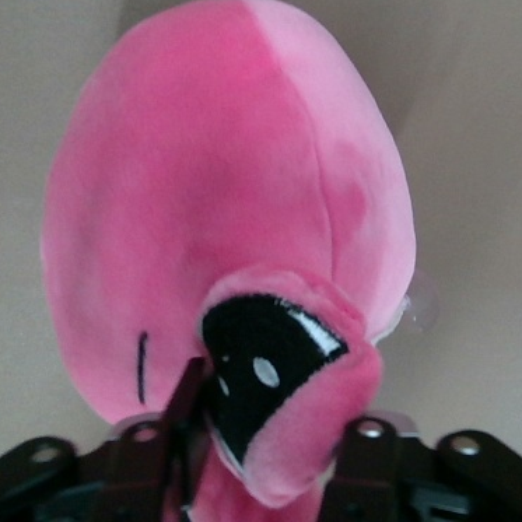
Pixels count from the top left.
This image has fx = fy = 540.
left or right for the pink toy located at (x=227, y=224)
From what I can see, left.
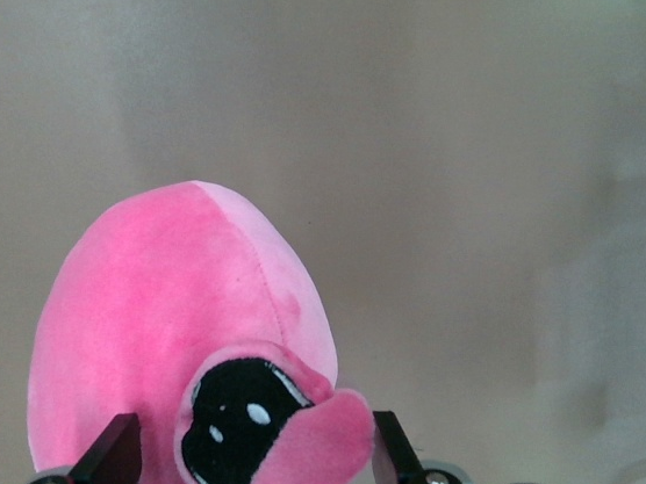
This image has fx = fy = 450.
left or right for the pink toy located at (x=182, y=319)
From what I can see, left.
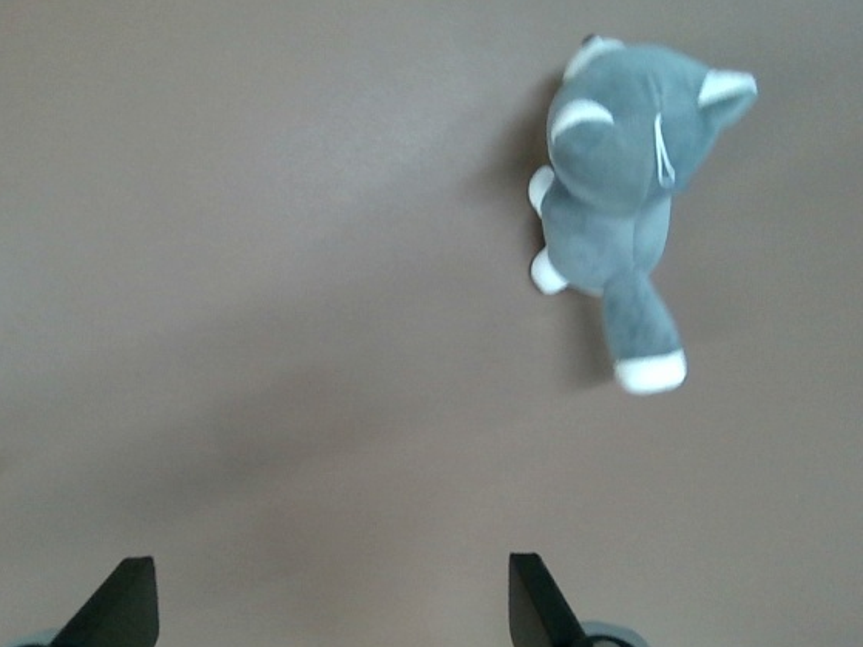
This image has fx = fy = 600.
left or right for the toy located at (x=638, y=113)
From what I can see, right.
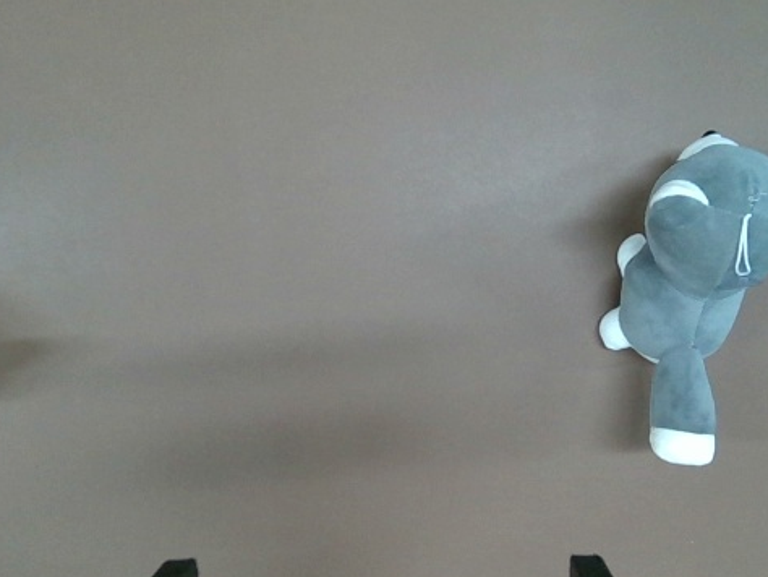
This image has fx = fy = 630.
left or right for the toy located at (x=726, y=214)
From what I can see, right.
